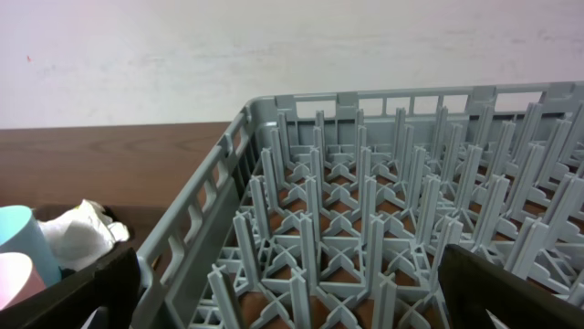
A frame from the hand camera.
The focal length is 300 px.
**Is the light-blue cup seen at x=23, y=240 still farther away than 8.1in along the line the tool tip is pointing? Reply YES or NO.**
NO

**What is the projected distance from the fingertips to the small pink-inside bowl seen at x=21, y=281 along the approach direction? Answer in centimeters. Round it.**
8cm

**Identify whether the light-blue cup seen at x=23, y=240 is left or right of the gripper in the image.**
Left

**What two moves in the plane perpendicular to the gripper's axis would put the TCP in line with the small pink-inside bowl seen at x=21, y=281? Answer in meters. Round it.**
0.19m left; 0.09m down

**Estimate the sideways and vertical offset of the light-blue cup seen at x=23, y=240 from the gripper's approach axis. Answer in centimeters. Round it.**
23cm left; 10cm down

